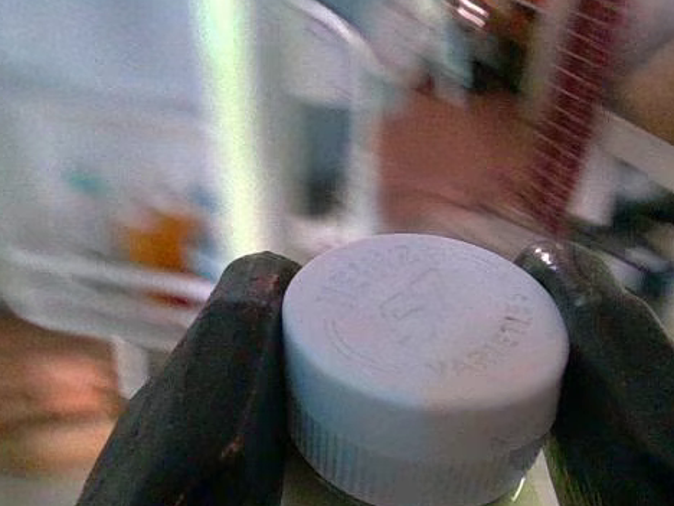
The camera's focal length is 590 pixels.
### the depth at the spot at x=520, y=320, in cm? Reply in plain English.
The camera is separated from the spot at x=520, y=320 by 7.3 cm.

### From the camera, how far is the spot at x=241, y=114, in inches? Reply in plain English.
From the viewpoint of this photo, the spot at x=241, y=114 is 24.7 in away.

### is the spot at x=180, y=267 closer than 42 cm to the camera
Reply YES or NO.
NO

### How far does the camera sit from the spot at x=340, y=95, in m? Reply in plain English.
The spot at x=340, y=95 sits 0.824 m from the camera.

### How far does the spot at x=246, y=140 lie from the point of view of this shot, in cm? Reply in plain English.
The spot at x=246, y=140 is at a depth of 64.8 cm.

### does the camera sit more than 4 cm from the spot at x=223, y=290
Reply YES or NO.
YES

